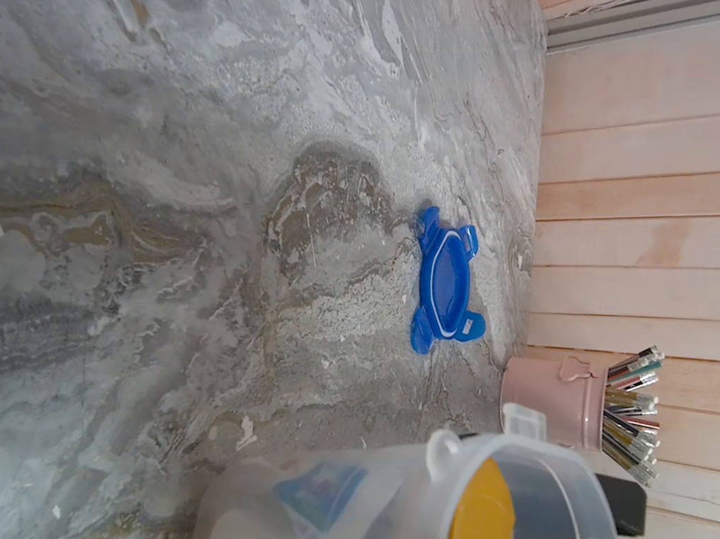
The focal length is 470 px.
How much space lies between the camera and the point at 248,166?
0.696 feet

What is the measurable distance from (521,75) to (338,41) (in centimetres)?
35.9

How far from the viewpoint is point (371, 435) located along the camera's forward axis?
294 millimetres

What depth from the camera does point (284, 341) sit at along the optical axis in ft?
0.754

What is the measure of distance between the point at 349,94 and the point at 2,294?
18.8cm

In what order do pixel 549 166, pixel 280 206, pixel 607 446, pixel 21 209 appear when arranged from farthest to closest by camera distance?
pixel 549 166 > pixel 607 446 > pixel 280 206 > pixel 21 209

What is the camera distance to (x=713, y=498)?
54.9cm

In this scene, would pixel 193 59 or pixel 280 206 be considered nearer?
pixel 193 59

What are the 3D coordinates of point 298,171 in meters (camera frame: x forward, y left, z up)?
(0.238, 0.028, 0.043)

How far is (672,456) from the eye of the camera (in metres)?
0.578

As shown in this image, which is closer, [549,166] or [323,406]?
[323,406]

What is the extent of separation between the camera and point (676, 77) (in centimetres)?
61.2

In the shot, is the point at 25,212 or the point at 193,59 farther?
the point at 193,59

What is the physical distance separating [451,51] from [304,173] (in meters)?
0.209

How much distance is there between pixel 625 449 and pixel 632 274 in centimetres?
27.2

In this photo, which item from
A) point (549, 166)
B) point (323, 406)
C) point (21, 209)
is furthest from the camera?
point (549, 166)

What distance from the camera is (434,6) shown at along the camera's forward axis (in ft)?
1.174

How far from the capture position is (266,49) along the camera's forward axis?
22.1cm

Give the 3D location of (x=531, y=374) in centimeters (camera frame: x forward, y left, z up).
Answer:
(51.6, -19.8, -11.5)

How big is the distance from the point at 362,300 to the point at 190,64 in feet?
0.477

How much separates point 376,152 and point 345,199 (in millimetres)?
45

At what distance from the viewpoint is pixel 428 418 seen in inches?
14.36

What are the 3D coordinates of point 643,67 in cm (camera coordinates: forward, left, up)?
(63.4, -39.0, 25.7)
